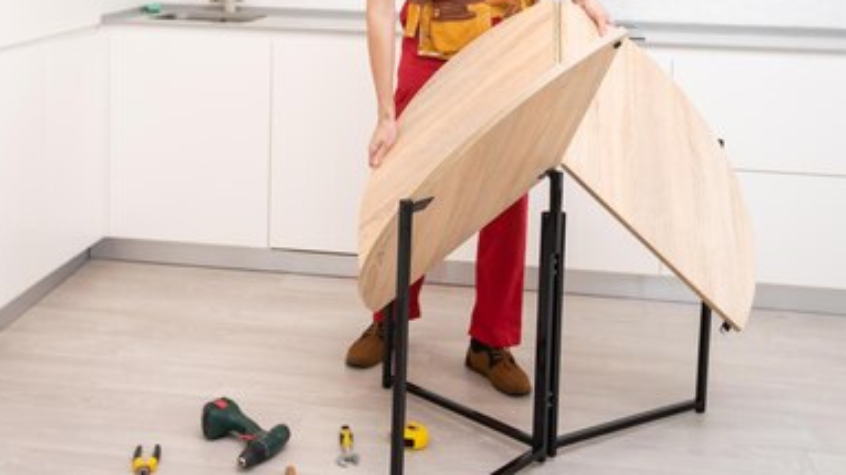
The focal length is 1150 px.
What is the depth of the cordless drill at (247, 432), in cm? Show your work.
Endpoints: (201, 409), (284, 448)
True span ≈ 22.4 cm
Span in pixels = √((284 - 201)² + (448 - 409)²) = 92 px
Depth = focal length × true span / span in pixels = 1150 × 22.4 / 92 = 280.0 cm
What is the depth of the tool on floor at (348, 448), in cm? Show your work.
Endpoints: (347, 424), (347, 467)
True span ≈ 10.3 cm
Span in pixels = 467 - 424 = 43 px
Depth = focal length × true span / span in pixels = 1150 × 10.3 / 43 = 275.5 cm
